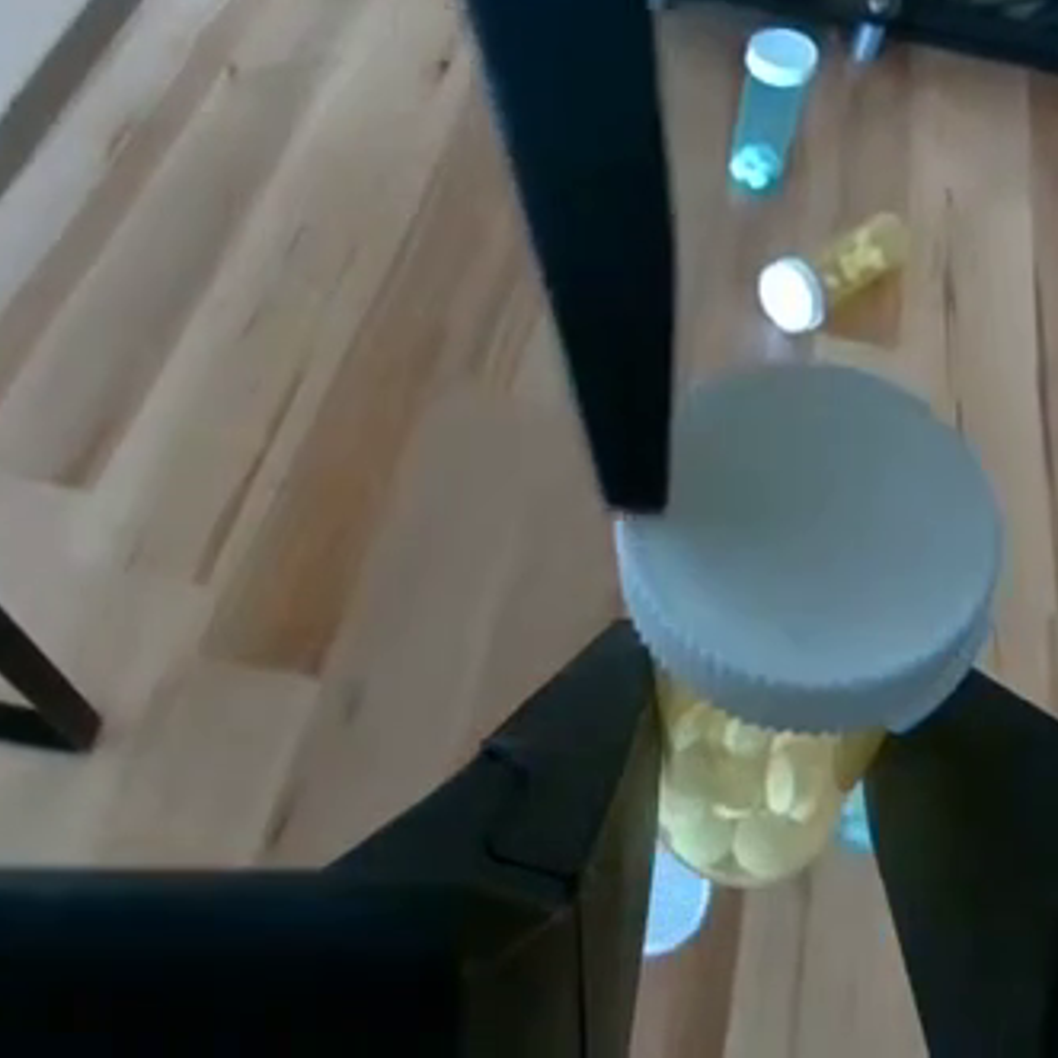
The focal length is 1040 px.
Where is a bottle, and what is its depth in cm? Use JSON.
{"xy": [813, 564], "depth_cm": 7.2}
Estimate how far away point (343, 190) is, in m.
0.413
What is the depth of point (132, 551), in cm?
31.8
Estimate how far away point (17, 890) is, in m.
0.035
